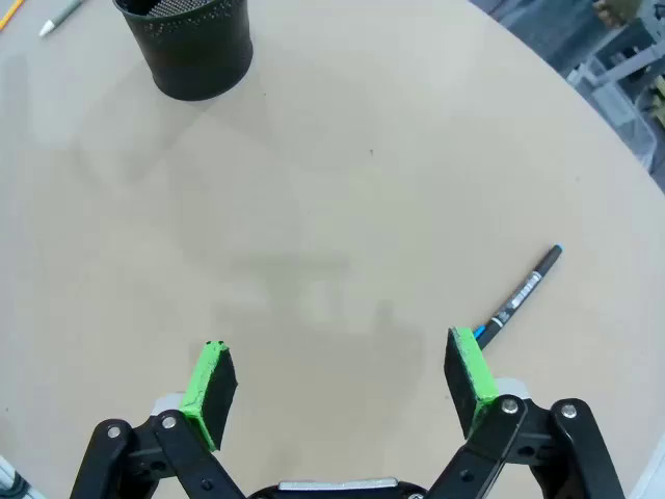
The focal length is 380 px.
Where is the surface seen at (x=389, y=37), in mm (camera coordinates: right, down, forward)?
(47, -185, 279)

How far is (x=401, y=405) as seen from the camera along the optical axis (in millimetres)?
255

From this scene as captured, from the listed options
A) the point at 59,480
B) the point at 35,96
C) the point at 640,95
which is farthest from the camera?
the point at 640,95

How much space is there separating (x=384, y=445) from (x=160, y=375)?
16.8 centimetres

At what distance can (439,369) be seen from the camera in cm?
26.2

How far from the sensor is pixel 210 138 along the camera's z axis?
9.79 inches

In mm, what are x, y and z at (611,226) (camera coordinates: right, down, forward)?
(278, -31, 302)

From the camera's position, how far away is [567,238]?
29.1cm

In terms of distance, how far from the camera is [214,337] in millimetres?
239

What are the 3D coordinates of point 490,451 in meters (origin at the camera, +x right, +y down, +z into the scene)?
(0.038, 0.047, 0.077)

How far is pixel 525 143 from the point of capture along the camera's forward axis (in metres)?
0.291

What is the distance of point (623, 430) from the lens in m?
0.292

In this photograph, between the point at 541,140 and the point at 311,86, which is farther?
the point at 541,140

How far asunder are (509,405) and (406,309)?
0.172 m

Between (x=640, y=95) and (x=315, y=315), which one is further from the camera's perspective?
(x=640, y=95)

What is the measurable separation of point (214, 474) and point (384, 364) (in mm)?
194

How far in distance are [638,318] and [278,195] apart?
1.251ft

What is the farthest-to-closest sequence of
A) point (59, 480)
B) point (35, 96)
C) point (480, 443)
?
point (35, 96) → point (59, 480) → point (480, 443)

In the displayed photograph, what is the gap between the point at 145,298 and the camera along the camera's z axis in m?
0.233

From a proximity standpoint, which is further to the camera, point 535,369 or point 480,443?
point 535,369

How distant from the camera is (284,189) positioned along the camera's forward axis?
0.834ft

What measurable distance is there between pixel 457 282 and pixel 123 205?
249mm

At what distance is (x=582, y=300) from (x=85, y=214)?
0.416 m
